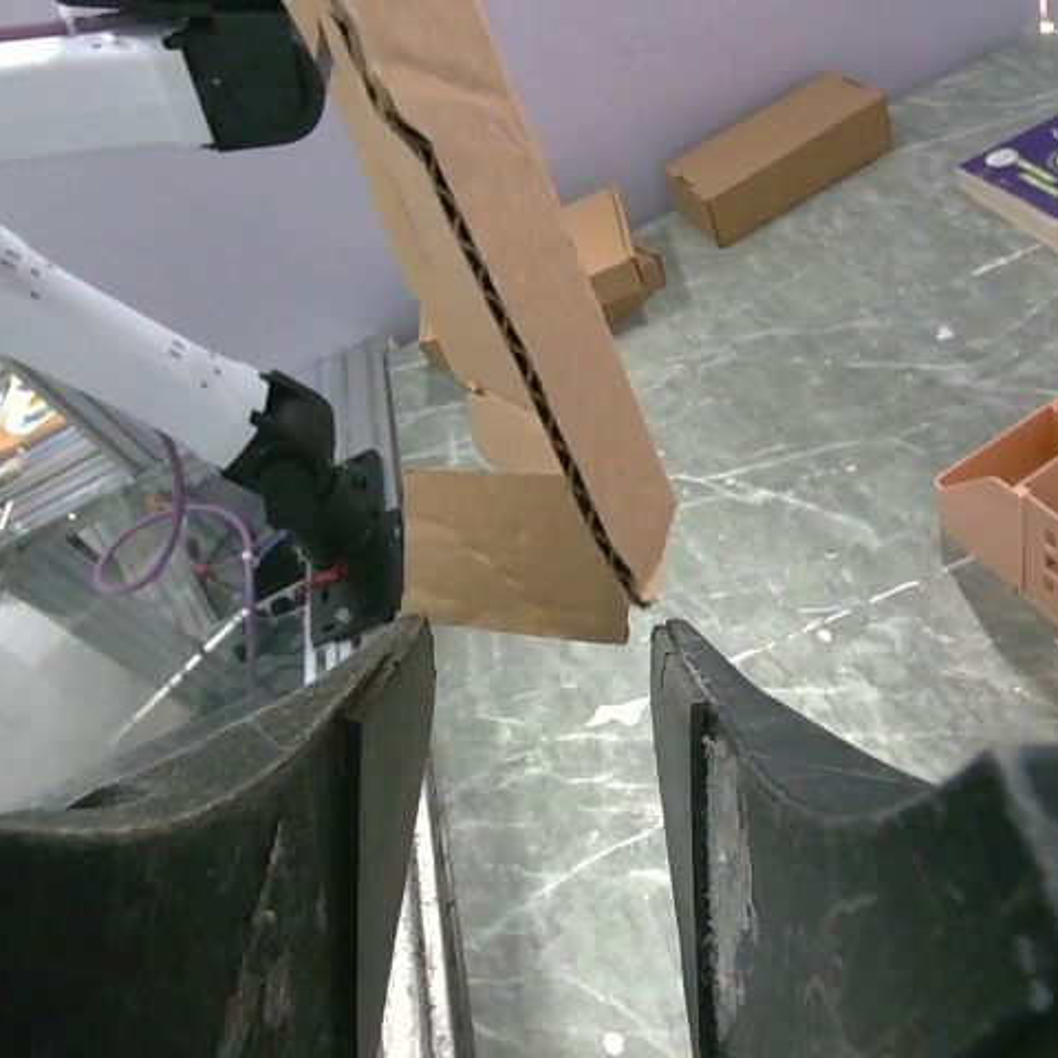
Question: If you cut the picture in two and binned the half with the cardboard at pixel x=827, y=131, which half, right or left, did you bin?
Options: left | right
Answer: right

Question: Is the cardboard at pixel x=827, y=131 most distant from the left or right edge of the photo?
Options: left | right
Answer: left

